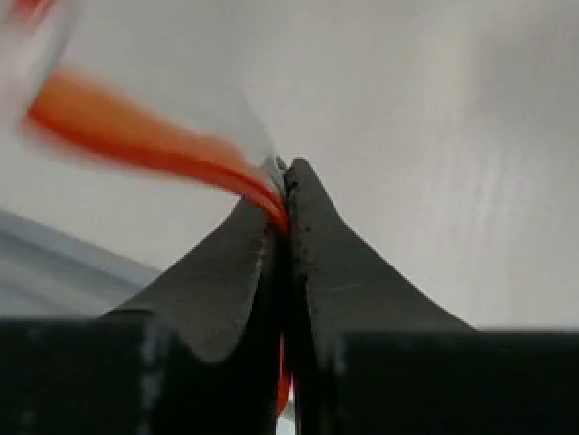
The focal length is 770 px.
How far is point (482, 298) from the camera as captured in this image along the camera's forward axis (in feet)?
1.093

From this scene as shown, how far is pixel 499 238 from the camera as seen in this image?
1.060ft

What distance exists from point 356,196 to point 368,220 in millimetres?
12

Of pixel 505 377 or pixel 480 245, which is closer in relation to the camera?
pixel 505 377

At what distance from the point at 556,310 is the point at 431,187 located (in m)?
0.072

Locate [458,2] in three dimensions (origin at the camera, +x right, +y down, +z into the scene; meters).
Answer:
(0.068, -0.088, 0.302)

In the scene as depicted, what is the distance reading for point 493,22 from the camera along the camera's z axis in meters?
0.299

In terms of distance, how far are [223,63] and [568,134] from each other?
153 mm

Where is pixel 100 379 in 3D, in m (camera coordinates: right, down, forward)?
(-0.011, 0.009, 0.045)

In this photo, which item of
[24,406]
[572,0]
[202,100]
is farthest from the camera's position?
[202,100]

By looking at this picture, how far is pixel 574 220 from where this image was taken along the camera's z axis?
12.23 inches

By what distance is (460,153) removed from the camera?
1.047 feet

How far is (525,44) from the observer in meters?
0.298

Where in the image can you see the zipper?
[132,134]

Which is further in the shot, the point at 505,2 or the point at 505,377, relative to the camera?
the point at 505,2

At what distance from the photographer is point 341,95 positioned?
0.330 meters

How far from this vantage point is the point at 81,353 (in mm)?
45

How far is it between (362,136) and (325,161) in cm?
2.1
